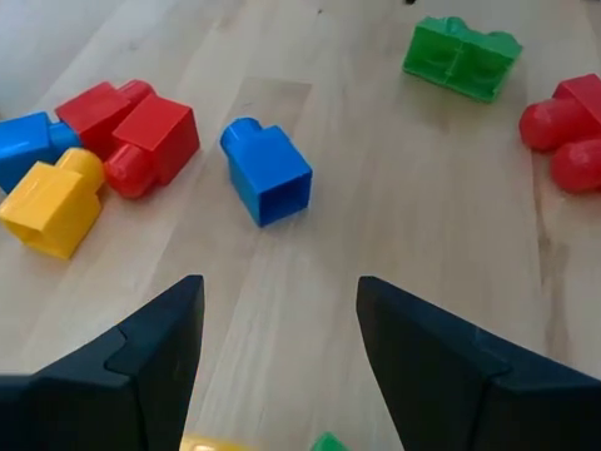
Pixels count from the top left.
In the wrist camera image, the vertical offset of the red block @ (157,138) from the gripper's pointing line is 2.6 centimetres up.
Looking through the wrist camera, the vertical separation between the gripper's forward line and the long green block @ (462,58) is 7.1 centimetres up.
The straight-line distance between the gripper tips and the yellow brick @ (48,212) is 14.1 centimetres.
